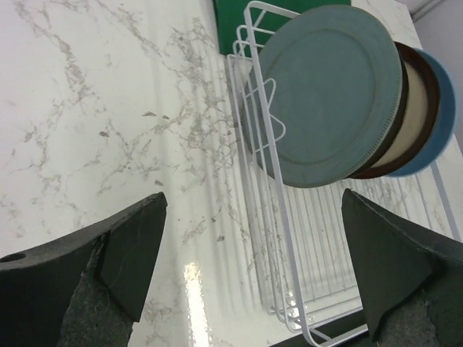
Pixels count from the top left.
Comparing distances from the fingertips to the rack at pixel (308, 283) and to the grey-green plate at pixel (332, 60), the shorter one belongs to the grey-green plate.
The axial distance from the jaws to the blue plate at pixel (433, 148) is nineteen centimetres.
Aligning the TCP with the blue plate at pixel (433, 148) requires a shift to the right.
